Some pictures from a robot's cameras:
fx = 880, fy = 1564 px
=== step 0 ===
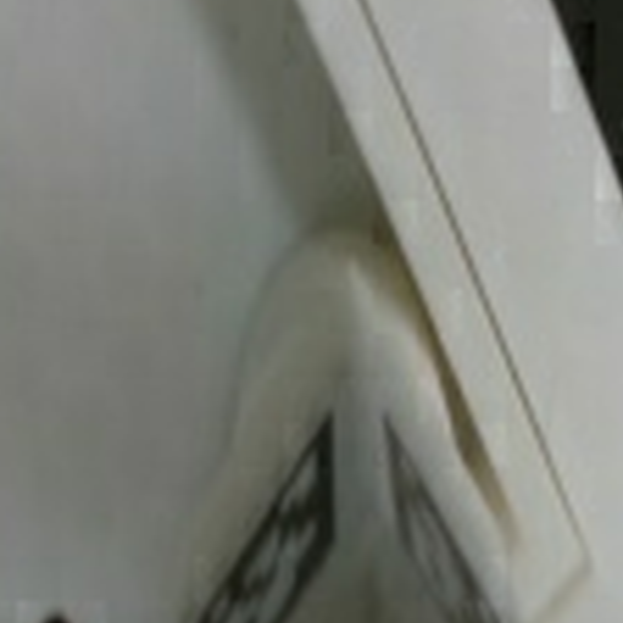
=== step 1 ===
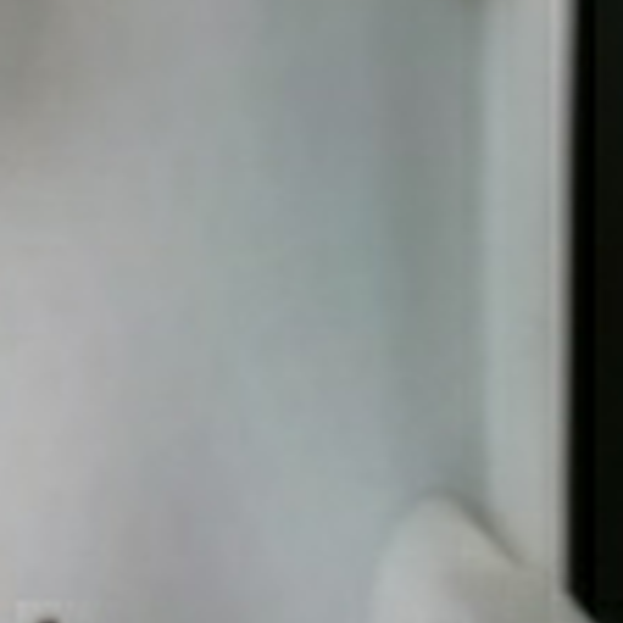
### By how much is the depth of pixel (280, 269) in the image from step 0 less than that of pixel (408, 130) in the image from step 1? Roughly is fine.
64 millimeters

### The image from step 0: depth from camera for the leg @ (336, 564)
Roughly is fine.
About 78 millimeters

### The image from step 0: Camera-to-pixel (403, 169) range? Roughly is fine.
About 119 millimeters

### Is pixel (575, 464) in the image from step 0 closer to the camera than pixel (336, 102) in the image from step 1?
Yes

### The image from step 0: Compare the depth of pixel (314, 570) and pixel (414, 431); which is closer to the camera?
Pixel (314, 570)

